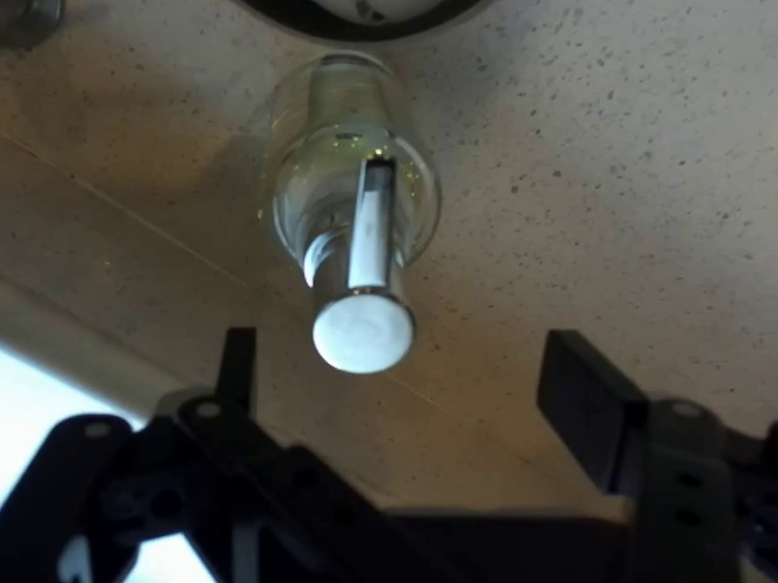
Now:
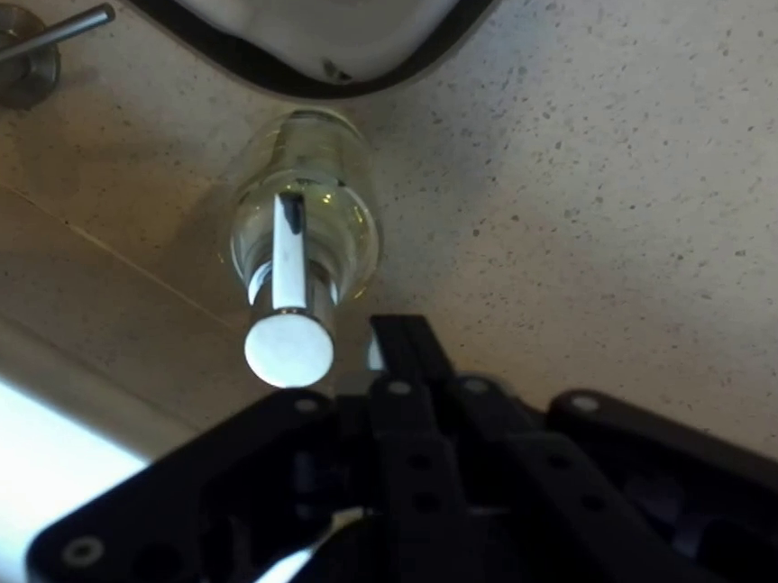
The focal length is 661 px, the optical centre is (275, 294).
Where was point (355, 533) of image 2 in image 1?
on the gripper
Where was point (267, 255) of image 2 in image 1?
[324, 223]
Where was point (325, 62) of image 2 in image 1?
[359, 0]
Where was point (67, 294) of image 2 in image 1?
[80, 256]
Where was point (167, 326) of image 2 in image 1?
[185, 289]
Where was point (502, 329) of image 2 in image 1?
[534, 290]
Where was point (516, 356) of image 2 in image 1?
[546, 318]
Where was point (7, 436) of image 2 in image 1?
[33, 420]
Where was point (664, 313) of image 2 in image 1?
[703, 274]
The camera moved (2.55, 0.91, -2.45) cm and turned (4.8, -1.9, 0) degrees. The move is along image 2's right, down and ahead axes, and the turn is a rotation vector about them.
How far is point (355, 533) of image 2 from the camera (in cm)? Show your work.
Match in image 1: it moves with the camera, so can't triangulate
Estimated depth ~ 9.2 cm
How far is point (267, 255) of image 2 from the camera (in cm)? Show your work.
Match in image 1: (324, 223)
Lens distortion: small
With the camera's turn undone = (324, 223) rotated by (-4.8, 1.9, 0) degrees = (346, 279)
Parallax in x = 346 - 267 = 79 px
Pixels from centre = 346 - 275 = 71 px
Depth = (focal length * move right - pixels from centre * move ahead) / parallax = (661 * 2.55 - 71 * (-2.45)) / 79 = (1685.55 - (-173.95)) / 79 = 1859.5 / 79 = 23.5 cm
